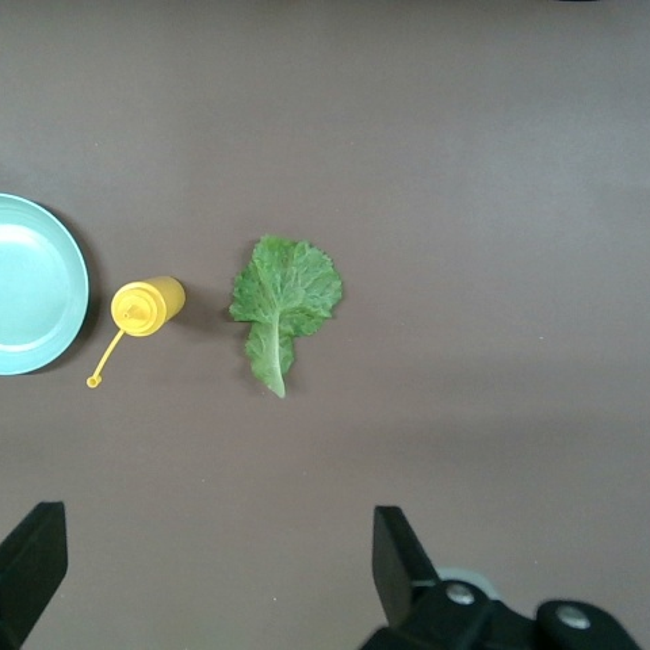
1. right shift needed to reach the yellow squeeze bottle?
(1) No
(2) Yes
1
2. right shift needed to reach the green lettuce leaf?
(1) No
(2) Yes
2
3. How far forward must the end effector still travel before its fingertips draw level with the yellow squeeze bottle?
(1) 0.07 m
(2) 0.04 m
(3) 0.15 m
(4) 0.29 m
4
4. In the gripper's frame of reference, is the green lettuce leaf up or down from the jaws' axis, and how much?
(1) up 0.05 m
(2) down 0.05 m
1
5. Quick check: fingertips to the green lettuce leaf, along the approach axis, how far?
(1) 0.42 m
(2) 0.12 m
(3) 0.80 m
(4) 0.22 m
1
